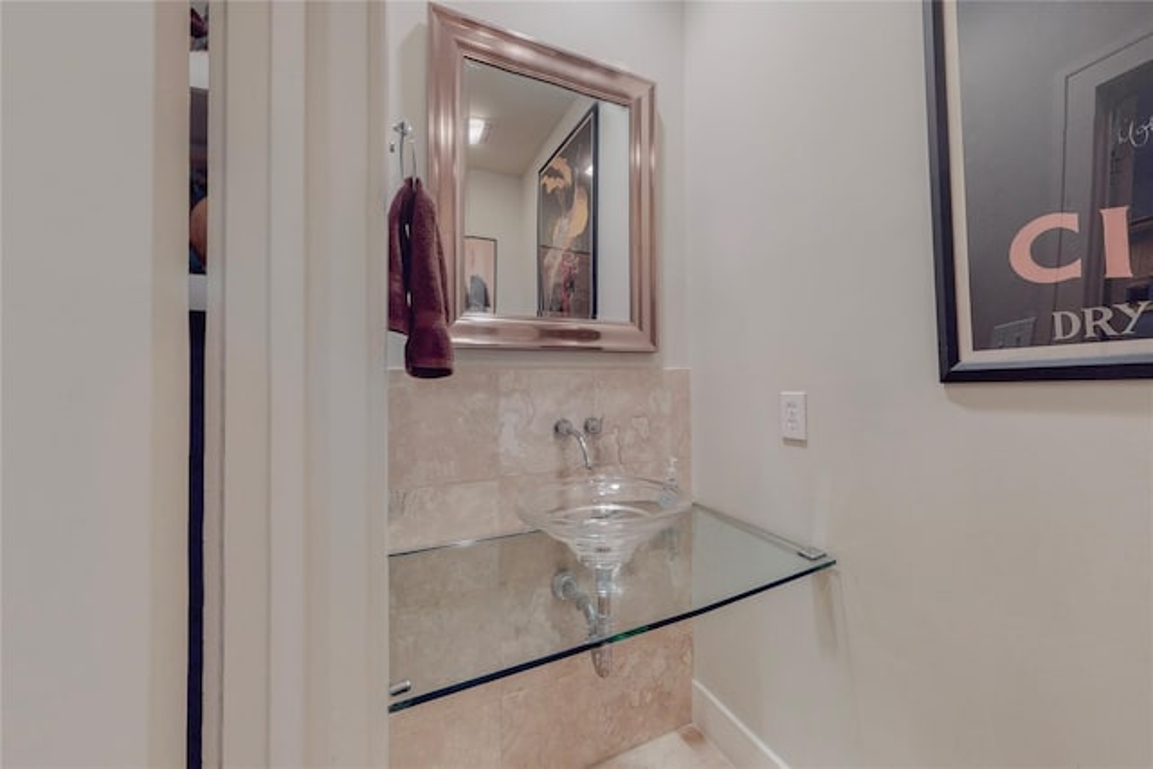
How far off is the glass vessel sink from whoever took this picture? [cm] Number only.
133.1
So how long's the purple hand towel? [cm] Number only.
38.1
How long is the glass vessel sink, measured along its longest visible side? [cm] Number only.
40.5
